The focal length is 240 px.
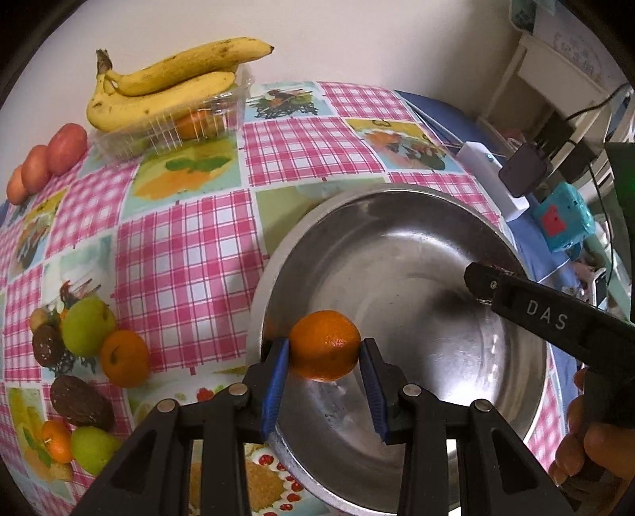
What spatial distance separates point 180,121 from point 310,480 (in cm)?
30.0

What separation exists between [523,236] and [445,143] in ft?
0.554

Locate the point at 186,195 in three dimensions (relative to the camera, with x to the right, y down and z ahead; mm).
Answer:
(-111, -69, 171)

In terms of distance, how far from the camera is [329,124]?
24.7 centimetres

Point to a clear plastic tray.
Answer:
(171, 127)

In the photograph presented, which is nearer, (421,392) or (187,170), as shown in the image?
(421,392)

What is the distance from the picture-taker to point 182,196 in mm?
170

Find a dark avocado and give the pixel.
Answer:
[81, 401]

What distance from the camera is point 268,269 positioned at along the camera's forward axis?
0.422 ft

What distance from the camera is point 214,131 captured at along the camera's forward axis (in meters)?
0.202

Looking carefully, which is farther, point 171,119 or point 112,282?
point 171,119

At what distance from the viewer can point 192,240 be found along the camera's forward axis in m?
0.159

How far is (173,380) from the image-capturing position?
12.5 cm

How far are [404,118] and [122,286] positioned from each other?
1.271 feet

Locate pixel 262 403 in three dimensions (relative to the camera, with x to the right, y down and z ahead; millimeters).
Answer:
(-19, 40, 70)

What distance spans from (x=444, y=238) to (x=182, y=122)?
271mm

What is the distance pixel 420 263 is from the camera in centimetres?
18.1

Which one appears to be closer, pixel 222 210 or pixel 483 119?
pixel 222 210

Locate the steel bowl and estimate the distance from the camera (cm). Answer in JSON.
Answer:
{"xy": [397, 246], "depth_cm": 18.2}

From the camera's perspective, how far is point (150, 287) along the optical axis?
14.3 cm
